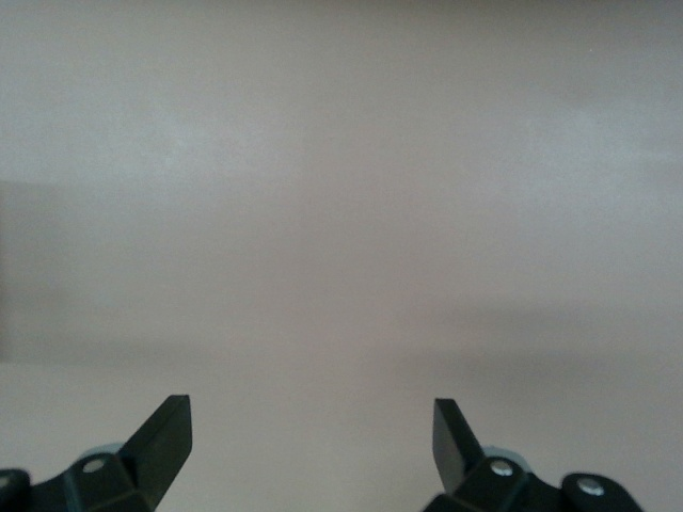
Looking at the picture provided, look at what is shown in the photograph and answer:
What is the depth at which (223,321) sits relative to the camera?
0.578 meters

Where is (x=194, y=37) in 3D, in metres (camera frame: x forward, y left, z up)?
(0.531, 0.194, 0.285)

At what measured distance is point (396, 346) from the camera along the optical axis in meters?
0.581

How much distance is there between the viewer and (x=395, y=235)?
562 mm

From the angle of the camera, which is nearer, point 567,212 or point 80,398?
point 567,212

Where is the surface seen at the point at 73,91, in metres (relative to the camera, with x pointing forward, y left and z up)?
(0.541, 0.359, 0.220)

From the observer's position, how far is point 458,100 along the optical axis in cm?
53.8

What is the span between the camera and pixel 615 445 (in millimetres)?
597

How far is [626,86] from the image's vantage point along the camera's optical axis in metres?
0.534

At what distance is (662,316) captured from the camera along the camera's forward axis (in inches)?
22.52

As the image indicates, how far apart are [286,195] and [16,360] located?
0.457 metres

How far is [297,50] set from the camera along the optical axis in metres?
0.532

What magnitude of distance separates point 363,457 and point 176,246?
1.323 feet

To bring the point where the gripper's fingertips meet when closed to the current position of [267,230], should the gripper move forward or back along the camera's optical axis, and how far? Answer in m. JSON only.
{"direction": "forward", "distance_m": 0.398}

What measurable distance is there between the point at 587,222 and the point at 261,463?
1.885 feet

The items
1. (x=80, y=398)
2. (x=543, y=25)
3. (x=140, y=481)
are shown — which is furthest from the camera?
(x=80, y=398)

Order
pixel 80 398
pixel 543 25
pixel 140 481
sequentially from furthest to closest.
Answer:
1. pixel 80 398
2. pixel 543 25
3. pixel 140 481

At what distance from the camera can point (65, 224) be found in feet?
1.848

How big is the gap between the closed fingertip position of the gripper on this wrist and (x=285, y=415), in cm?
46.9

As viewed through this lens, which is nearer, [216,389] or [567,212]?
[567,212]

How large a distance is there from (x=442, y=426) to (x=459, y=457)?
0.018 meters

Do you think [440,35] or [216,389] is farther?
[216,389]

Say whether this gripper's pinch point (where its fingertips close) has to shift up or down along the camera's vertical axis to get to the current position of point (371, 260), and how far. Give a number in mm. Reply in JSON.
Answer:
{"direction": "up", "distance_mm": 55}

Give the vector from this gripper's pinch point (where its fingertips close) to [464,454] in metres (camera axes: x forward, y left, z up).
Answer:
(-0.050, -0.044, 0.005)

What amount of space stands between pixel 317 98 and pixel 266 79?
0.071 m

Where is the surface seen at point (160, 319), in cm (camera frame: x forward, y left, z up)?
(57.9, 25.8, -8.7)

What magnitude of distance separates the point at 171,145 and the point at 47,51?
0.198 meters
